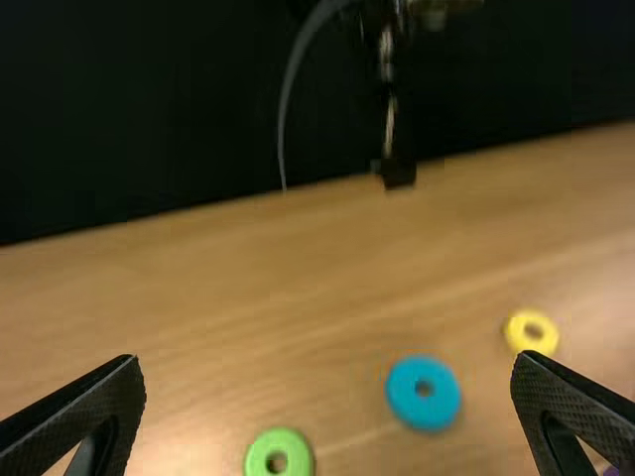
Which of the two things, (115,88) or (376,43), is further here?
(115,88)

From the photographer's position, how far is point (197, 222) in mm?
512

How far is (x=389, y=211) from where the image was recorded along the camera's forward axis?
0.525 metres

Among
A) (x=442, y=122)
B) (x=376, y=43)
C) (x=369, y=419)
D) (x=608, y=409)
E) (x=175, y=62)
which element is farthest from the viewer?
(x=442, y=122)

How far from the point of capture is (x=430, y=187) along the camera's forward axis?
0.562 meters

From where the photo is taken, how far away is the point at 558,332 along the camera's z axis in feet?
1.258

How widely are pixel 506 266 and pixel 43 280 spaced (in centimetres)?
53.6

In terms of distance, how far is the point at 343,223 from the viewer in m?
0.507

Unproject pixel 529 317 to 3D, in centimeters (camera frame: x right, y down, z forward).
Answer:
(20.2, 7.9, 37.3)

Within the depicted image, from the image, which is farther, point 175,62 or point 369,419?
point 175,62

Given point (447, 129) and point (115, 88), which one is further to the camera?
point (447, 129)

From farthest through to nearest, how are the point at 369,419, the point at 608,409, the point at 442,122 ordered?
the point at 442,122 → the point at 369,419 → the point at 608,409

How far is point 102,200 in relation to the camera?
612 mm

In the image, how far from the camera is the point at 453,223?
50.4cm

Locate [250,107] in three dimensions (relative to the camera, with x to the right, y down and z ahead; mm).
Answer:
(-105, -193, 581)

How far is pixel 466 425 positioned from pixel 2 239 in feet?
2.301

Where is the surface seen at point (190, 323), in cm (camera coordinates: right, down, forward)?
(-13.4, 9.0, 39.7)

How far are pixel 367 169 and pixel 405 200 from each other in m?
0.186

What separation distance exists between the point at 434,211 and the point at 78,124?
0.500m

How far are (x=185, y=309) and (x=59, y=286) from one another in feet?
0.513

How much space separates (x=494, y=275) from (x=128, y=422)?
0.435m

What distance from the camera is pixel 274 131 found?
24.19 inches

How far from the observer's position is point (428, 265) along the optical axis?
45.2 centimetres
